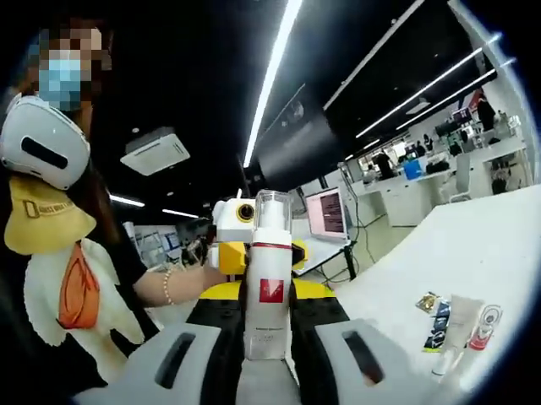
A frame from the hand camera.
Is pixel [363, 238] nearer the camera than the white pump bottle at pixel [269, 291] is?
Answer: no
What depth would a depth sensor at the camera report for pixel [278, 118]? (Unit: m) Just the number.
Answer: 0.78
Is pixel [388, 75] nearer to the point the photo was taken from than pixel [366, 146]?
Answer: yes
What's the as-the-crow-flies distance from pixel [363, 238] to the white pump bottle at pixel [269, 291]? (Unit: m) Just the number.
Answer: 3.35
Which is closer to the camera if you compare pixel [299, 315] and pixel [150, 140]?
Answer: pixel [299, 315]
